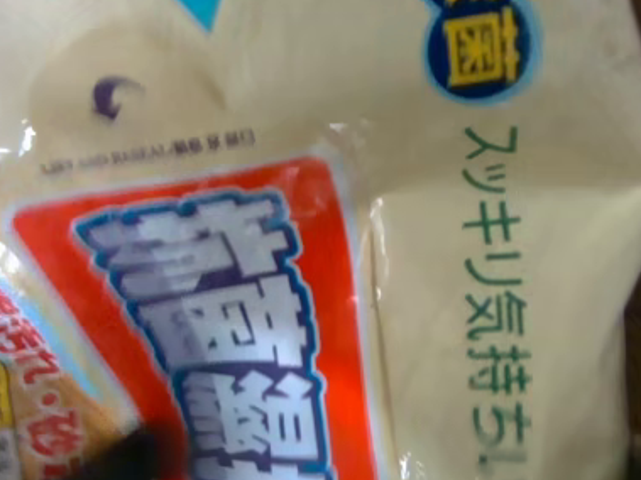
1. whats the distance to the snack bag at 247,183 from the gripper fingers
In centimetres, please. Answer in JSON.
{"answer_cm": 5.1}
